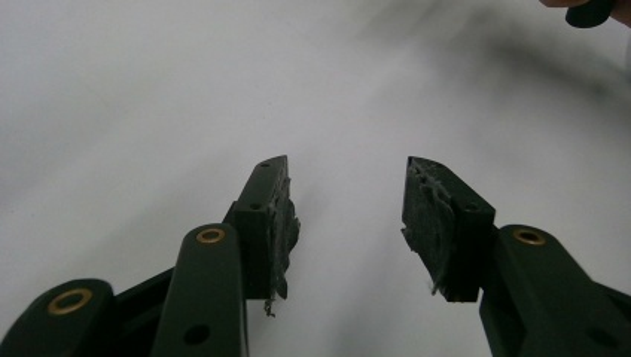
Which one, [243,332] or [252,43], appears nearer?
[243,332]

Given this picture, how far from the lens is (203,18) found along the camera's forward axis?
175 millimetres

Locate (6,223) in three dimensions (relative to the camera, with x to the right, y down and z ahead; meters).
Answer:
(-0.107, 0.016, 0.111)

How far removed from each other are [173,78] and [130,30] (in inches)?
1.38

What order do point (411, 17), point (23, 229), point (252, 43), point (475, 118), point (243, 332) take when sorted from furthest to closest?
point (411, 17)
point (475, 118)
point (252, 43)
point (23, 229)
point (243, 332)

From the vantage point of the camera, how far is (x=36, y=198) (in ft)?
0.384

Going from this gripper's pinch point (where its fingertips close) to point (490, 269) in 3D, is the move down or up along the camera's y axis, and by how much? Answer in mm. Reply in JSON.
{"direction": "down", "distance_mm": 19}

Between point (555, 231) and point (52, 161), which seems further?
point (555, 231)

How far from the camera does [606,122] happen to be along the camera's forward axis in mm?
242

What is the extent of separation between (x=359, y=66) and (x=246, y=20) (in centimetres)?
7.0

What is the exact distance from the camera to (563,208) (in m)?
0.191

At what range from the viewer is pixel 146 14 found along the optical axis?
0.545ft

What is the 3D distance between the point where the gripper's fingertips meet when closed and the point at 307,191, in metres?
0.040

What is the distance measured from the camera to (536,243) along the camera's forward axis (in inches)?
2.67

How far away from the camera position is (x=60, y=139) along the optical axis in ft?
0.421

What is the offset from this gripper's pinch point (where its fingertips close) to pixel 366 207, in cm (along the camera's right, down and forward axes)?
(1.4, 1.2, 4.2)

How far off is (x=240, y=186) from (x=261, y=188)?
0.194 feet

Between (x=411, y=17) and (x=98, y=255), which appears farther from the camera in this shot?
(x=411, y=17)

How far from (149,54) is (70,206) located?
0.081 metres

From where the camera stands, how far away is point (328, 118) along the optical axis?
0.558 feet

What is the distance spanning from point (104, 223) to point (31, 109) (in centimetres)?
5.9

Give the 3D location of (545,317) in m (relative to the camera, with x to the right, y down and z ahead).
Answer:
(0.037, 0.022, 0.051)

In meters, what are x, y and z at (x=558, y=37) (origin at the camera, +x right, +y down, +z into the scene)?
(0.210, -0.122, 0.277)

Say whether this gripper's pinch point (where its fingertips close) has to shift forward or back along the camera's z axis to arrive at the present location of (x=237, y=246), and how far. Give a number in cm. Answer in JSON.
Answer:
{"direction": "back", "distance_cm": 4.3}

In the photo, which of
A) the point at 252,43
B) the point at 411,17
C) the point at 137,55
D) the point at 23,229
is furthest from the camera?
the point at 411,17

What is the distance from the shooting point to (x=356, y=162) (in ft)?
0.535

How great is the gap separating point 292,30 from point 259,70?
1.56 inches
